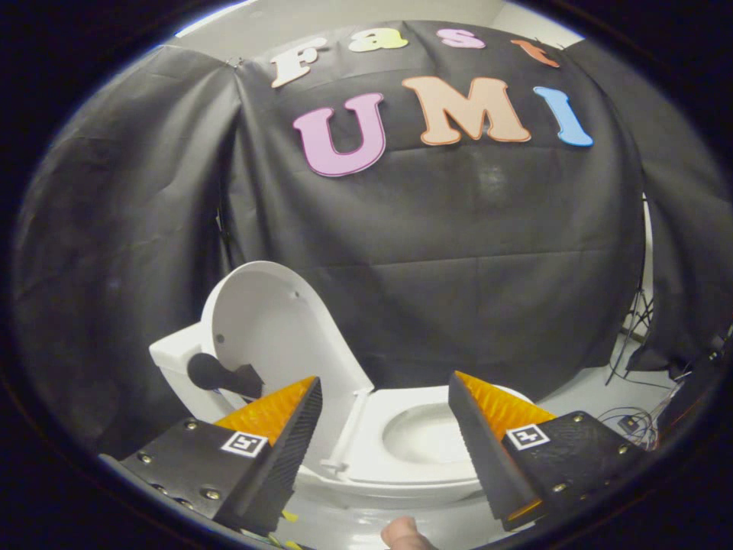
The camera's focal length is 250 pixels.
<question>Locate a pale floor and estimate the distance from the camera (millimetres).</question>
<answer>column 579, row 389, 674 mm</answer>
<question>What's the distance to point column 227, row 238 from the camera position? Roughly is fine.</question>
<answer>Approx. 722 mm</answer>
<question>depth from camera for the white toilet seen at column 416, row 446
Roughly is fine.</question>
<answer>Approx. 393 mm</answer>
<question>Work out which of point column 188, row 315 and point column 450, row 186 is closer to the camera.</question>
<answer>Point column 188, row 315</answer>
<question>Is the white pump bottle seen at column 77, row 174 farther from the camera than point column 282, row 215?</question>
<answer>Not in view</answer>
